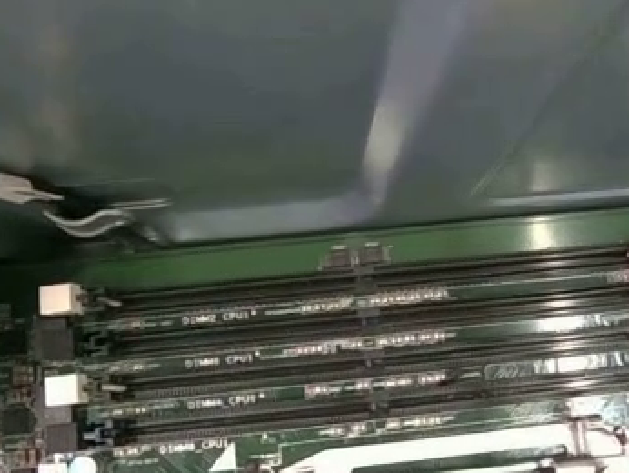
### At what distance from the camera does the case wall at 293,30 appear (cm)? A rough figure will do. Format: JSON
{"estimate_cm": 10}

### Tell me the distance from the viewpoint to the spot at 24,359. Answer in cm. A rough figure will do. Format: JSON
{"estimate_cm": 17}

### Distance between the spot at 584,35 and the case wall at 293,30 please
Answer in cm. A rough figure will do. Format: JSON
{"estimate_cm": 4}

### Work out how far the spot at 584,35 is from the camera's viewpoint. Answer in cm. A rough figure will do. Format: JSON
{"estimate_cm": 10}

